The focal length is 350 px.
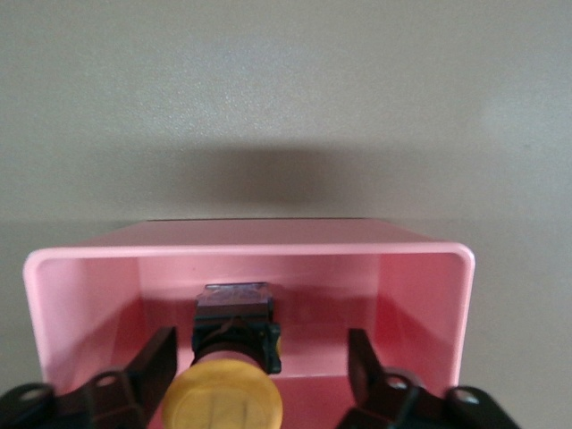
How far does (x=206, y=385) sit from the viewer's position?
4.13 inches

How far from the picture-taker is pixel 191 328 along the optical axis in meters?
0.185

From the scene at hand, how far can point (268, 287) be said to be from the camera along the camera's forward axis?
18.4 centimetres

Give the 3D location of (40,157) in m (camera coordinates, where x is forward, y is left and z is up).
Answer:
(0.163, 0.118, 0.028)

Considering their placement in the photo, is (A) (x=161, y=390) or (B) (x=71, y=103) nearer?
(A) (x=161, y=390)

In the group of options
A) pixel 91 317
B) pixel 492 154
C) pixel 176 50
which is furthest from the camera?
pixel 492 154

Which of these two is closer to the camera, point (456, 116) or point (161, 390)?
point (161, 390)

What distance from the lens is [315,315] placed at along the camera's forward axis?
7.46 inches

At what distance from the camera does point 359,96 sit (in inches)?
6.66

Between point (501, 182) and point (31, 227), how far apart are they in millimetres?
243

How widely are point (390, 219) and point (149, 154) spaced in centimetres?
12.6

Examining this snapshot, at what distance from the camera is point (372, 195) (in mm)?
180

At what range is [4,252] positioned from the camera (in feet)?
0.562

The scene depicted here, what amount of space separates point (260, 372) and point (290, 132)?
0.359 ft

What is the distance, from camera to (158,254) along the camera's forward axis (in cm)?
10.8

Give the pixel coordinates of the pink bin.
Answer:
(250, 254)

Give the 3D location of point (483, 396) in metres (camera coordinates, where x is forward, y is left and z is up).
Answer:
(0.100, -0.057, -0.053)

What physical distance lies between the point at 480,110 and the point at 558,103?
0.042 m

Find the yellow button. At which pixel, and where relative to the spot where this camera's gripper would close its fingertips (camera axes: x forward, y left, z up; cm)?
(222, 404), offset (-5.9, 0.9, 0.2)
